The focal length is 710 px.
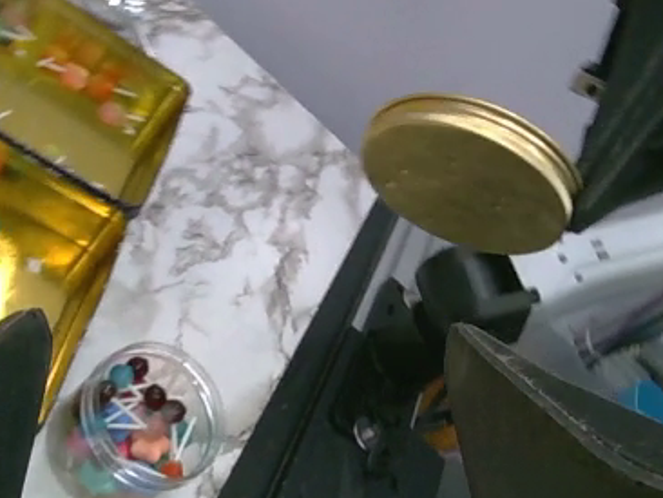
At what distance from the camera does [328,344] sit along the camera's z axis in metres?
0.607

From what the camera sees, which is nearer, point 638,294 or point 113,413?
point 113,413

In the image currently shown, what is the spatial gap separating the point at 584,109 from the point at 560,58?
0.061 m

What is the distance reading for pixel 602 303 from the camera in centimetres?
55.5

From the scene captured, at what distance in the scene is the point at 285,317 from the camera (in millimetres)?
584

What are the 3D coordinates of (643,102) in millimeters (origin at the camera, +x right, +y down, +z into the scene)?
(108, -51, 256)

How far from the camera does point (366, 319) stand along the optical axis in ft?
2.150

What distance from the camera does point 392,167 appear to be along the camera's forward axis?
273 mm

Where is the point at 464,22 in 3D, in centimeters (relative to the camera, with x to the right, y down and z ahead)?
(13.7, -23.5, 74.7)

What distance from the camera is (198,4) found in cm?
80.6

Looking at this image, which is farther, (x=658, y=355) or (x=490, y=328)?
(x=658, y=355)

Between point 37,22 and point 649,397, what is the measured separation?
0.757 m

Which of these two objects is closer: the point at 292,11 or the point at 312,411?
the point at 312,411

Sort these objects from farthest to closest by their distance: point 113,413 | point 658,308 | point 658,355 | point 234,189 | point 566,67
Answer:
point 658,355, point 658,308, point 566,67, point 234,189, point 113,413

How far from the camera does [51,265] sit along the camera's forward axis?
0.456 m

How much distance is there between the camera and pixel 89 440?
1.189ft

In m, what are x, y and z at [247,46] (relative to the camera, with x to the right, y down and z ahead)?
(-0.099, -0.236, 0.819)

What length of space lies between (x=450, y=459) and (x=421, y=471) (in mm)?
44

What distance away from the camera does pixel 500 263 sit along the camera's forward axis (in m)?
0.539

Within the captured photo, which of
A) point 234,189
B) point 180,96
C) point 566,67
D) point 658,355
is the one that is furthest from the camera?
point 658,355

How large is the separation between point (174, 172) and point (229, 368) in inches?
7.14

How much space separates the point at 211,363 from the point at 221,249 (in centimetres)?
11.0

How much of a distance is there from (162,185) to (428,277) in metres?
0.227
